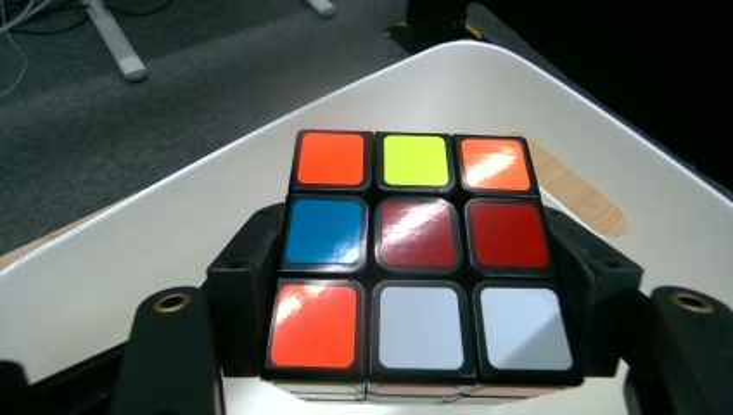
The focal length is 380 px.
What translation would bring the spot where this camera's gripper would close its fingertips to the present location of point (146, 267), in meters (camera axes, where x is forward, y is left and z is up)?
(0.045, 0.103, -0.018)

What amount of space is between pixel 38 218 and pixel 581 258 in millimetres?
1247

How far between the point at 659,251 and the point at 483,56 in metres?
0.136

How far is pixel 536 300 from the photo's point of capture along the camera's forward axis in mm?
74

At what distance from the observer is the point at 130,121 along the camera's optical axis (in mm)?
1141

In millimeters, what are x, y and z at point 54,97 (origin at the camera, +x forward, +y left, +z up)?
(1158, 972, 343)

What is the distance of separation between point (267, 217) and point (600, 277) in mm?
71

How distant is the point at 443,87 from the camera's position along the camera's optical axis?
0.716 feet

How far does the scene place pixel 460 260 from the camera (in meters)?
0.079

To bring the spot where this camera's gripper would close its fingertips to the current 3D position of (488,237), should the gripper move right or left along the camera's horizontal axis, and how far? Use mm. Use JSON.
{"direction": "right", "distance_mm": 17}

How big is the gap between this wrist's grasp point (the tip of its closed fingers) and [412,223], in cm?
3.0

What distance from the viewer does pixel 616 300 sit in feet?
0.222

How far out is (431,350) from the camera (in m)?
0.069

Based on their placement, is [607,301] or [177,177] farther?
[177,177]

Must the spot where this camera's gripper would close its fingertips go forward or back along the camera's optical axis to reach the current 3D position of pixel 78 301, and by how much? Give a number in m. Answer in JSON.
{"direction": "forward", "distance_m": 0.028}

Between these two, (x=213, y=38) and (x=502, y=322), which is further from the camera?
(x=213, y=38)

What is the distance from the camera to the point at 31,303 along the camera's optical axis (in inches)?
4.97

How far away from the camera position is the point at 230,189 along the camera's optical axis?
0.164 meters

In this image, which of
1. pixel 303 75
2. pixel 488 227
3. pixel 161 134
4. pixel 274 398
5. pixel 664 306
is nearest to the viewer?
pixel 664 306

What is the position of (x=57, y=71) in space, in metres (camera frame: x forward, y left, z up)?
(1.214, 1.007, 0.445)

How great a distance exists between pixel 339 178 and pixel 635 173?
164 mm

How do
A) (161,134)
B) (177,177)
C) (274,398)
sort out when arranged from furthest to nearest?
(161,134), (274,398), (177,177)

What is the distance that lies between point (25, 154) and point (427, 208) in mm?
1374

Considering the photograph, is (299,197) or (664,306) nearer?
(664,306)

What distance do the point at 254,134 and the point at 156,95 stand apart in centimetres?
126.8

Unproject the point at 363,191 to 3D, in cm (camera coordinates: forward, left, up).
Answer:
(8.9, 0.1, 0.4)

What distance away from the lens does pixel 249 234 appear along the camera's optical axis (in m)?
0.082
